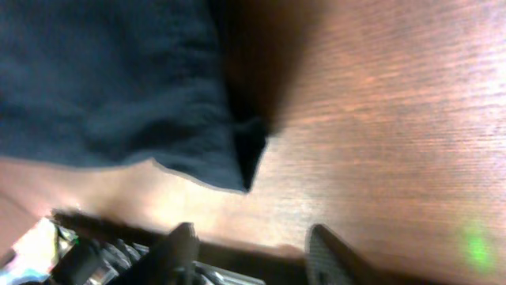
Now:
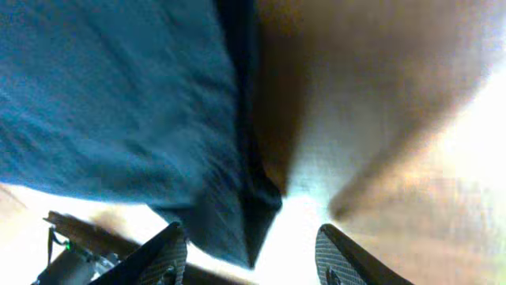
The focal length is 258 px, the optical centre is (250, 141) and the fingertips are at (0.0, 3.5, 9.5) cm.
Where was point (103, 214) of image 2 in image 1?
[106, 200]
